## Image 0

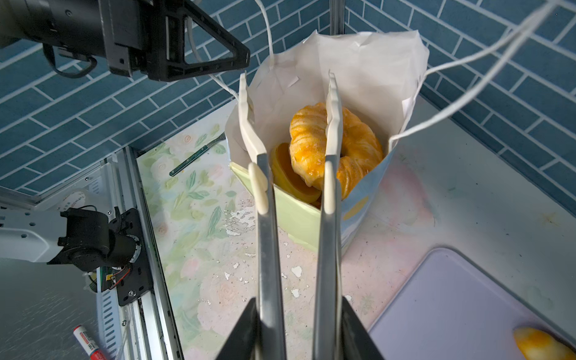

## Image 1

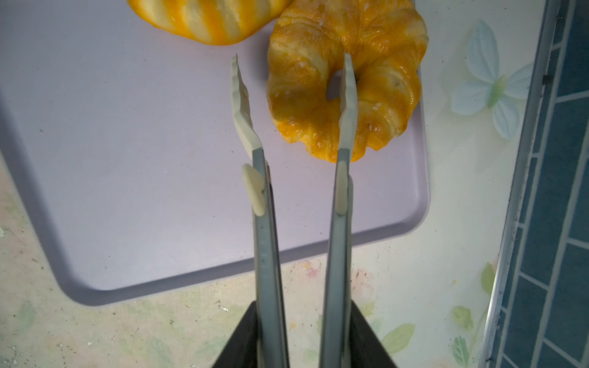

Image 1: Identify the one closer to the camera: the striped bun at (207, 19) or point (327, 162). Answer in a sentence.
The striped bun at (207, 19) is the nearer one.
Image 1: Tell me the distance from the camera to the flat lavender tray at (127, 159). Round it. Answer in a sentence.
The flat lavender tray at (127, 159) sits about 8 inches away.
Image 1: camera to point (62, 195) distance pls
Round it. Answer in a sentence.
The camera is 8 inches from point (62, 195).
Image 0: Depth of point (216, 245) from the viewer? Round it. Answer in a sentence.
The depth is 18 inches.
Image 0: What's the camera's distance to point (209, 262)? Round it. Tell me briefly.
Around 17 inches.
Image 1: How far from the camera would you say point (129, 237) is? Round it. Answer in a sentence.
I'd say 8 inches.
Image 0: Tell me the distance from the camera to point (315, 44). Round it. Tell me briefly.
About 9 inches.
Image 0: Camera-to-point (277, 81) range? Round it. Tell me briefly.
About 10 inches.
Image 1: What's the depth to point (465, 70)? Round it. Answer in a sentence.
The depth is 8 inches.
